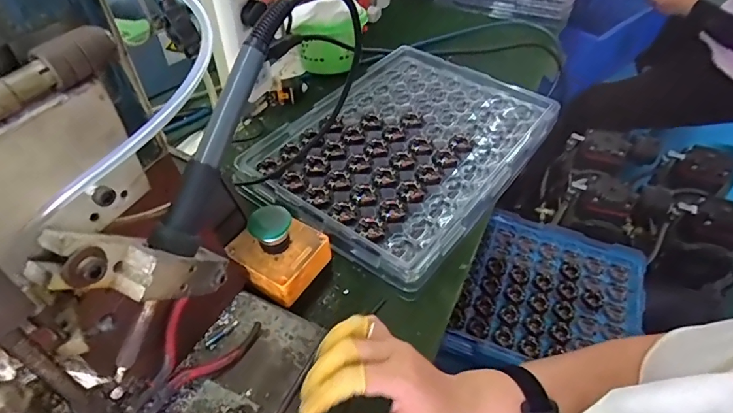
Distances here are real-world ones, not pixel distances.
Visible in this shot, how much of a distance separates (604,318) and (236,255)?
1.888ft

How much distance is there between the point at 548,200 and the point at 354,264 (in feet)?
2.384

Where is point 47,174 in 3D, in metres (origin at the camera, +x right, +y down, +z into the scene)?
(-0.121, -0.012, 0.173)

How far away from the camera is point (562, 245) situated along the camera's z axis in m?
0.794

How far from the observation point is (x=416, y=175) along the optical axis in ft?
1.812

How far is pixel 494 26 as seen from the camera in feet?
2.843

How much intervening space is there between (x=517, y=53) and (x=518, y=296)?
451mm

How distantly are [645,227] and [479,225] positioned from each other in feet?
2.280

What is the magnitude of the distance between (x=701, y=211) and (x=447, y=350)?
0.550 metres

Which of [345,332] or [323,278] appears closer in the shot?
[345,332]

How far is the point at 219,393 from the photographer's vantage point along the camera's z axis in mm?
345

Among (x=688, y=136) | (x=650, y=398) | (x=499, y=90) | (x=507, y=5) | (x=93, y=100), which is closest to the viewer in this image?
(x=93, y=100)

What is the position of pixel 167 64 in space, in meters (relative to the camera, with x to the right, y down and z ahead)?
(-0.304, -0.217, 0.698)

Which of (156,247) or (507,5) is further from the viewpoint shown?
(507,5)

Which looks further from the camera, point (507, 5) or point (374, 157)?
point (507, 5)

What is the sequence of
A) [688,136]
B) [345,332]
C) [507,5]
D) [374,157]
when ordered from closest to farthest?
[345,332] < [374,157] < [507,5] < [688,136]

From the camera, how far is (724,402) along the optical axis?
238 millimetres

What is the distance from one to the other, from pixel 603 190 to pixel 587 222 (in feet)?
0.241

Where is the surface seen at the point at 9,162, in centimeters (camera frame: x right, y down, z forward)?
(-12.4, -1.5, 15.9)

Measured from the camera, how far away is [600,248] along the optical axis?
0.772 meters

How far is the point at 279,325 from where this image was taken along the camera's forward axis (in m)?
0.396

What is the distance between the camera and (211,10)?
1.839ft

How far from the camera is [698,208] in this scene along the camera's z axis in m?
0.831
